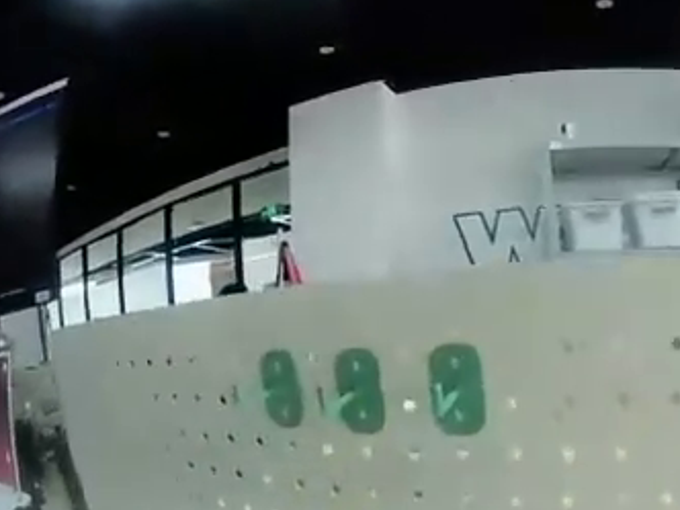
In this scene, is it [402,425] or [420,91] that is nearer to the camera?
[402,425]

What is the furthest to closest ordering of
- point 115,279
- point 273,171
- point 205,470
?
point 115,279 > point 273,171 > point 205,470

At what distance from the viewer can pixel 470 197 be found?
270.5cm

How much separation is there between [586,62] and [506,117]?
70.0cm

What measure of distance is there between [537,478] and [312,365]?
0.131 meters

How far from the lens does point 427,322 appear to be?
200 millimetres

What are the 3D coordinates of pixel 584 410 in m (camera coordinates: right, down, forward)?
(0.109, 0.067, 0.162)

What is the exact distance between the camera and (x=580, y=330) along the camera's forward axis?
167mm

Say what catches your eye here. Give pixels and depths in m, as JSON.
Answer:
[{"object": "plate", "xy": [678, 445], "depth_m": 0.138}]

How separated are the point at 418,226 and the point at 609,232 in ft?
4.297

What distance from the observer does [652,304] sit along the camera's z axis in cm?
15.2

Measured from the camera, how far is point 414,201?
2.872 meters

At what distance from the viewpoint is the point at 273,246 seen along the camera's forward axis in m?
4.039

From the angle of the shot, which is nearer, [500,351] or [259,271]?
[500,351]

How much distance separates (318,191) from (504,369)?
285.0cm

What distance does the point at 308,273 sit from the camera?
116.60 inches

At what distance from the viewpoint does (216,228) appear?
14.468 ft

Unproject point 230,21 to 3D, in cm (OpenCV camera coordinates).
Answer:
(-69.9, -138.0, 222.7)
